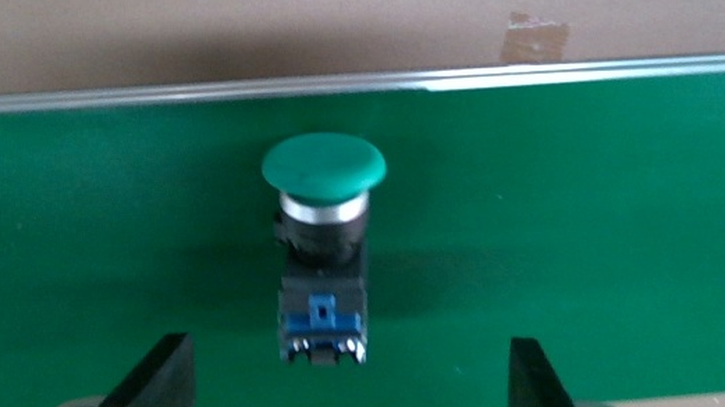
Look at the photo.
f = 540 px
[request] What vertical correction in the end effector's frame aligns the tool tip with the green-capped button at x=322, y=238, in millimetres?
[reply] 30 millimetres up
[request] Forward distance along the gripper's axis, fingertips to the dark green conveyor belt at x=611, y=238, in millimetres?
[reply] 49 millimetres
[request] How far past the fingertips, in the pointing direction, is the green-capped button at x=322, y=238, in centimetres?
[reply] 2.0 centimetres
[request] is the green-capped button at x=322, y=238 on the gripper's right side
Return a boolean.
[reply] false
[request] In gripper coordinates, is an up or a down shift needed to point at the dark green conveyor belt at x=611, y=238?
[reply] up
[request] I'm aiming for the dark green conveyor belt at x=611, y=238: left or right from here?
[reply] right
